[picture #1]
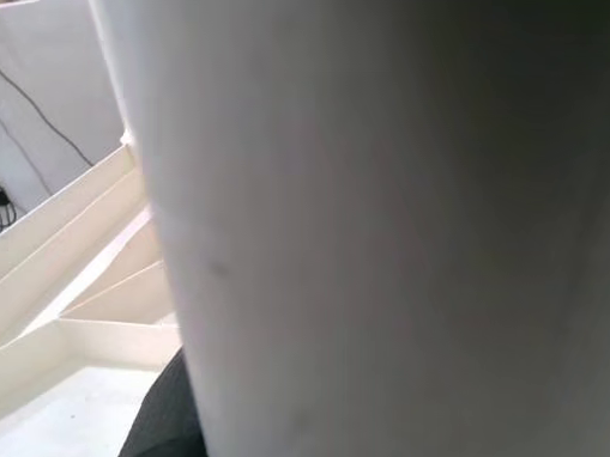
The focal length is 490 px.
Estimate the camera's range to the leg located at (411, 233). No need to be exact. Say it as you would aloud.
Five centimetres
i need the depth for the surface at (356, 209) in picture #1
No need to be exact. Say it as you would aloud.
Five centimetres
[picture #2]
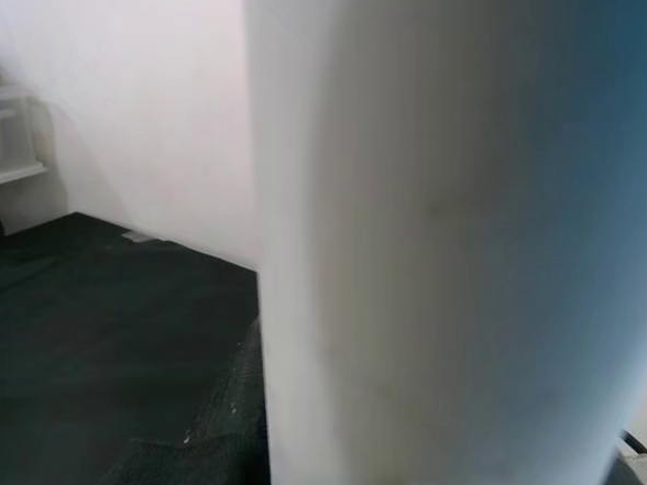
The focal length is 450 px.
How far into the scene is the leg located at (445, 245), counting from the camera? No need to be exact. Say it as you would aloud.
Five centimetres
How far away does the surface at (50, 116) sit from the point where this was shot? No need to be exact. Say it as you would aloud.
Eighty centimetres
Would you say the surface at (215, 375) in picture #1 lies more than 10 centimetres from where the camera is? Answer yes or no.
No
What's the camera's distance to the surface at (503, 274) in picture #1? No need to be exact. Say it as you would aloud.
Five centimetres
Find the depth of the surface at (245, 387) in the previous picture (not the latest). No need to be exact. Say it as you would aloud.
Six centimetres
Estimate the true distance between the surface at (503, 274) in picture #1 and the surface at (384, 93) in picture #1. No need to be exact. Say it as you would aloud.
Two centimetres
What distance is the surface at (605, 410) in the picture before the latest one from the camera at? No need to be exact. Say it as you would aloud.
Six centimetres
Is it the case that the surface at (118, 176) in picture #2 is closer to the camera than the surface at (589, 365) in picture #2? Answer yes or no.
No
